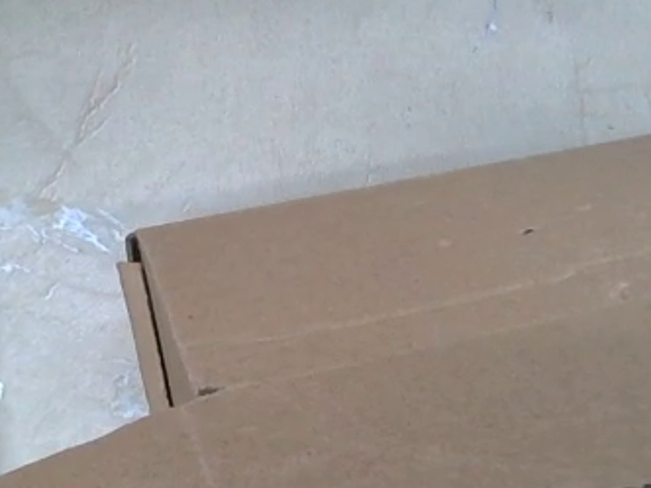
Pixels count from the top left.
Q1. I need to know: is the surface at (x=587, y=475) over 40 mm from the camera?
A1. Yes.

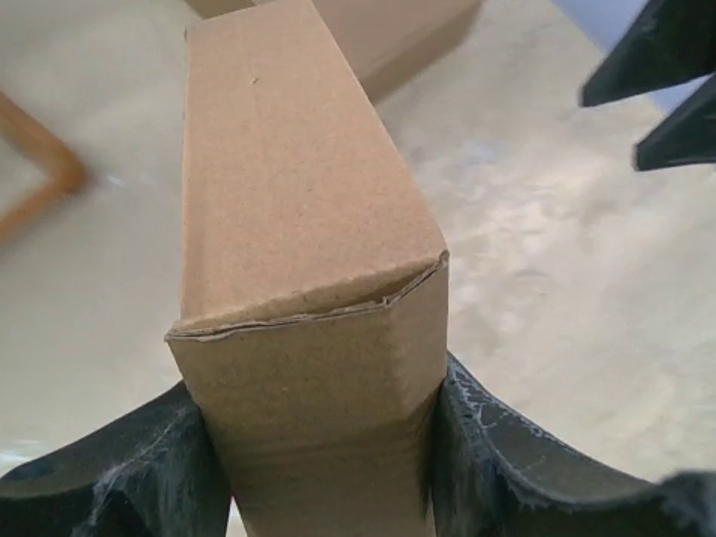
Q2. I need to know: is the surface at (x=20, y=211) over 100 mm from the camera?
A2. Yes.

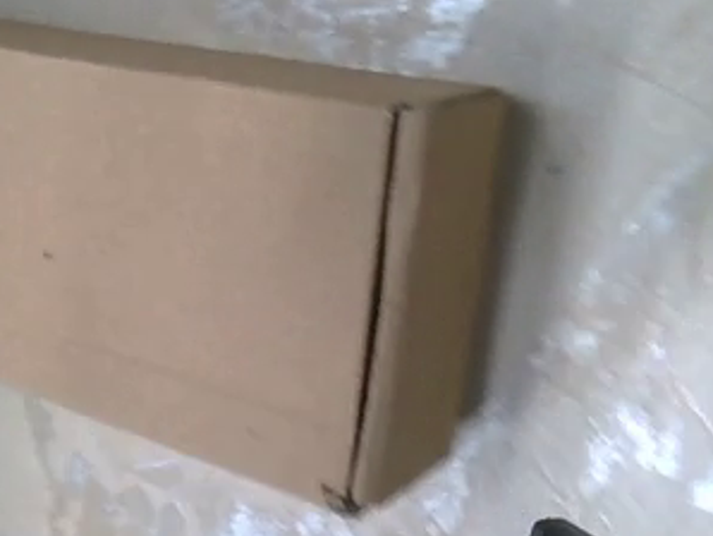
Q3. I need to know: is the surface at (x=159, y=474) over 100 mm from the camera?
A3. Yes.

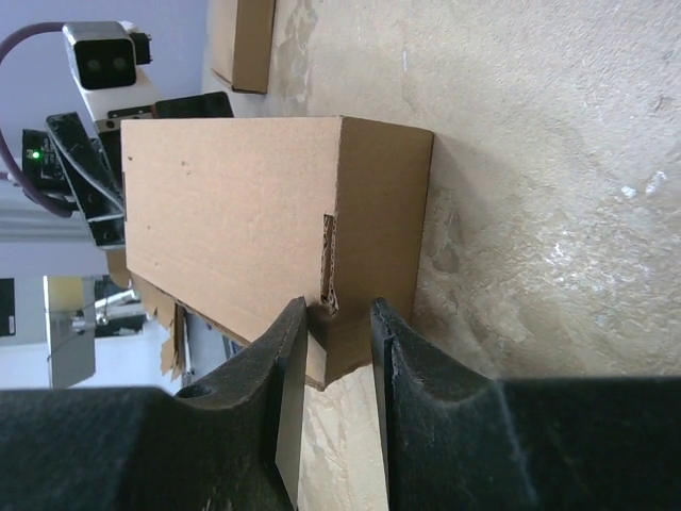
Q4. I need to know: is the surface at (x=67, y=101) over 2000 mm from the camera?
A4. No.

